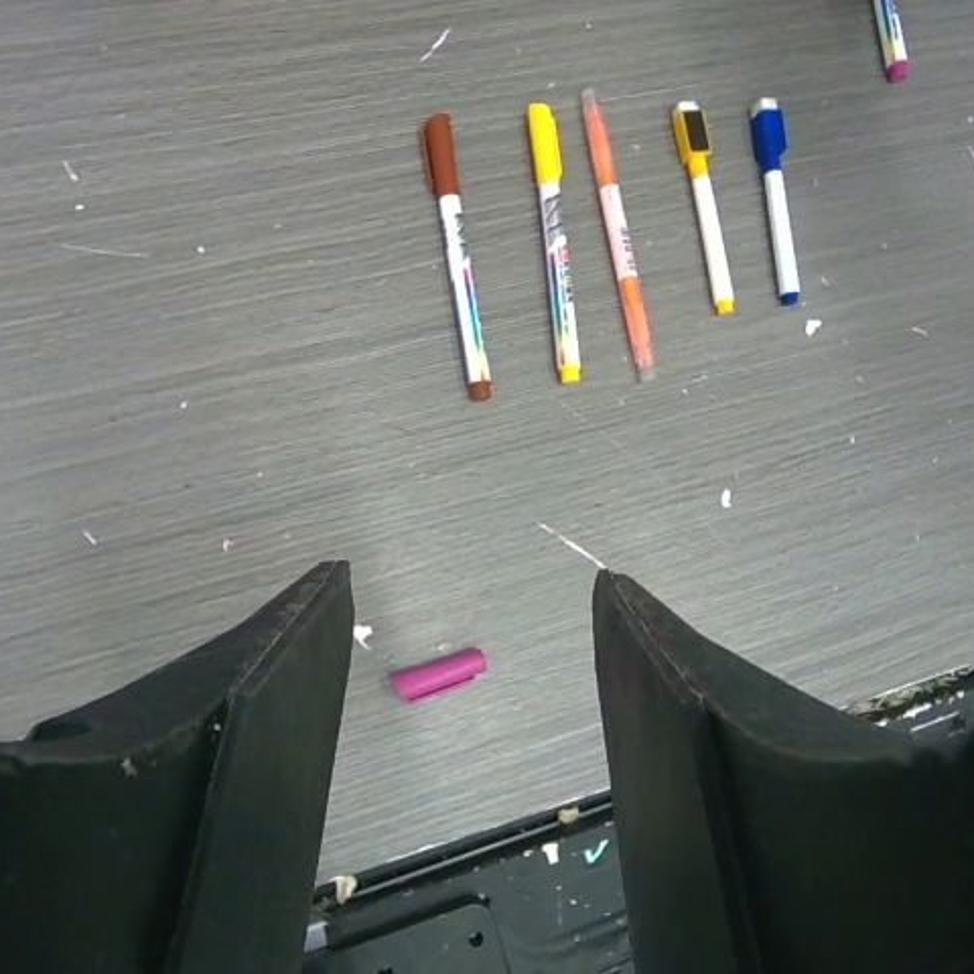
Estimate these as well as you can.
The distance from the fingertips to the yellow pen cap seen at <546, 153> is 0.306 m.
The distance from the fingertips to the orange pen seen at <599, 147> is 0.321 m.
The distance from the fingertips to the yellow-capped pen seen at <690, 120> is 0.348 m.
The distance from the fingertips to the brown-capped pen seen at <437, 132> is 0.300 m.
